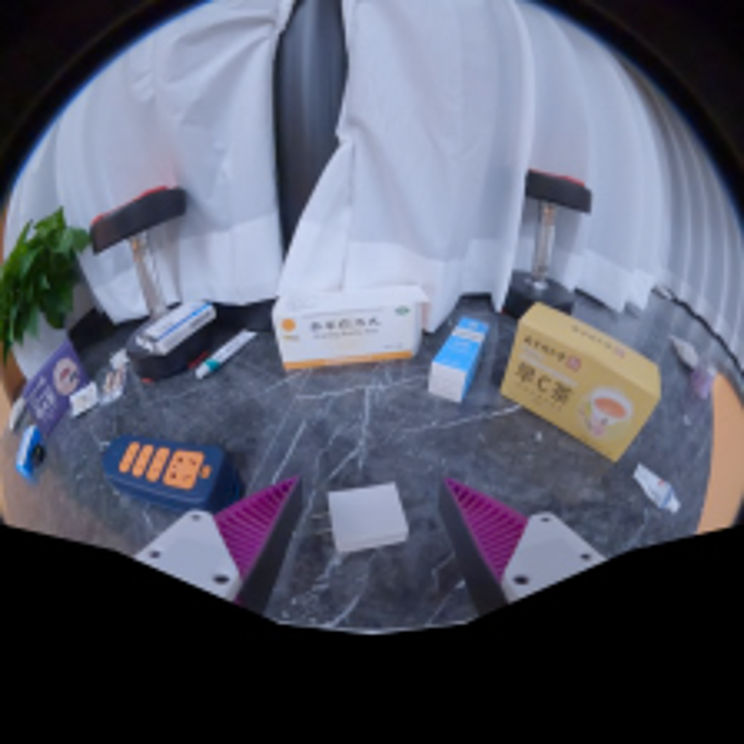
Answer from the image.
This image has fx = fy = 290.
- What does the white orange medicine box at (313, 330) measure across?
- Probably around 8.1 cm.
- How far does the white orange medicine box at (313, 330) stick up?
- It's 7.9 cm tall.
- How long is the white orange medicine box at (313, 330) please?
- Looks like 17.2 cm.
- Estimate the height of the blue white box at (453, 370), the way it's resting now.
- Its top is 4.2 cm up.
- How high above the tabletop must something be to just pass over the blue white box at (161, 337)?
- It reaches 7.8 cm.
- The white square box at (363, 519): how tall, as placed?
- It's 2.5 cm tall.
